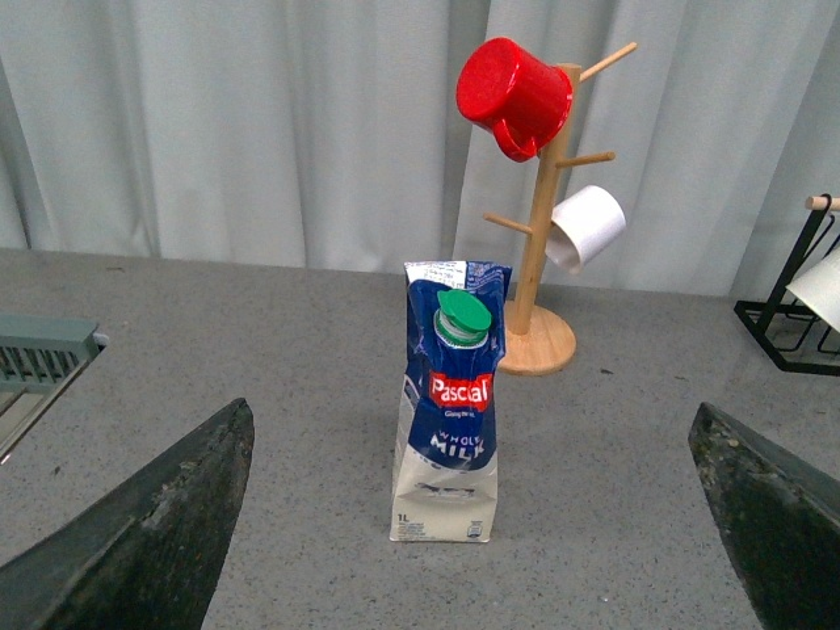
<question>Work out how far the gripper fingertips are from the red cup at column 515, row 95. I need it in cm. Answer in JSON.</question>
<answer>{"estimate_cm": 35.1}</answer>
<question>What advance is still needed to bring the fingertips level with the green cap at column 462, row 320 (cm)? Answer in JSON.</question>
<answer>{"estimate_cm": 17.0}</answer>
